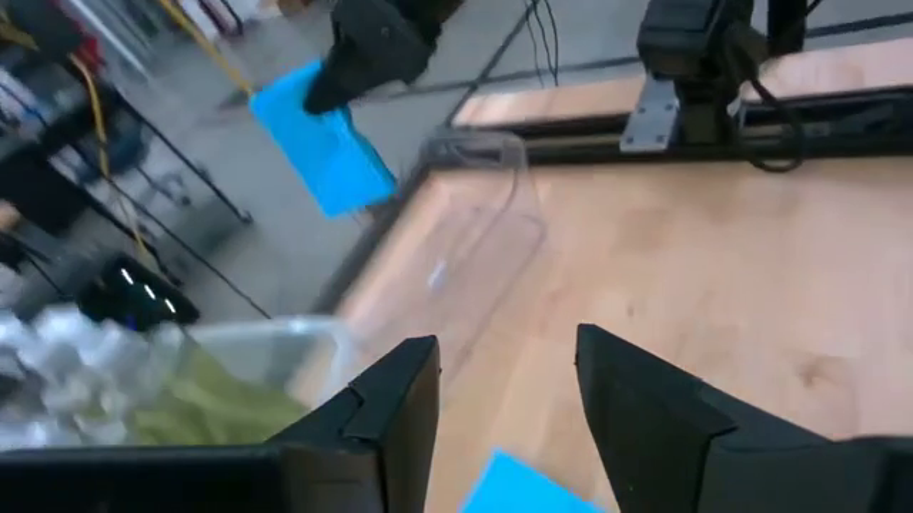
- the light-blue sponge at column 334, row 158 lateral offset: left by 10 centimetres
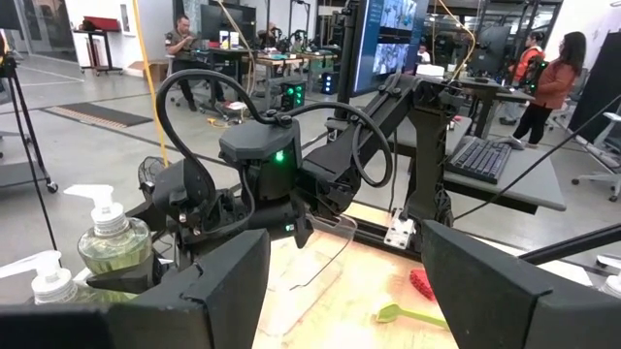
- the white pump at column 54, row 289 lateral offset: left by 23 centimetres
